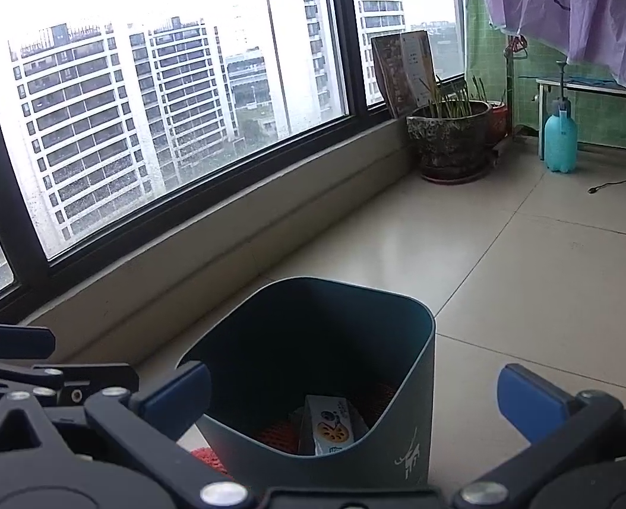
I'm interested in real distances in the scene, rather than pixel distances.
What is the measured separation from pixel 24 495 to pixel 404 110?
1.60 metres

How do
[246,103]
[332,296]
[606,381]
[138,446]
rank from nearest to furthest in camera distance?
[138,446] → [332,296] → [606,381] → [246,103]

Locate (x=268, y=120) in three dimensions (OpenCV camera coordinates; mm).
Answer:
(-128, -369, 1171)

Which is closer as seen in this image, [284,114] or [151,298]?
[151,298]

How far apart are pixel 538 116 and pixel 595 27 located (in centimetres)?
45.2

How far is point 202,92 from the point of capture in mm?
1000

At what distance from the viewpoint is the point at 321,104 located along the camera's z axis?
130.1 centimetres

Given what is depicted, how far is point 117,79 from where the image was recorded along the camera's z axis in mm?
834

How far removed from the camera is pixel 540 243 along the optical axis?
97.9 cm

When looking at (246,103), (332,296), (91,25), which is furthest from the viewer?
(246,103)

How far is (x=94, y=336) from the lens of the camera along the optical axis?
806mm

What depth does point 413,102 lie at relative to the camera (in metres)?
1.54

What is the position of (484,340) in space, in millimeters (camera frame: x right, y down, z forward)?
(306, 155, 732)

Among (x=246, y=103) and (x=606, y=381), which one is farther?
(x=246, y=103)

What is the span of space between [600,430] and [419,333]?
35.6 cm

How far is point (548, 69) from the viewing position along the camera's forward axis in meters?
1.37

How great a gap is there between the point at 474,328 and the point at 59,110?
3.041 ft

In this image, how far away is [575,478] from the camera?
0.05m

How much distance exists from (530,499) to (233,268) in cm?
101.6

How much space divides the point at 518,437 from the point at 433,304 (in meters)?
0.36

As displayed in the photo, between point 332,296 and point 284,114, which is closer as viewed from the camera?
point 332,296

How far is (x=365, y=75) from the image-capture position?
1.38 m

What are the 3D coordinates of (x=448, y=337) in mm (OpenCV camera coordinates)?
(245, 151, 757)
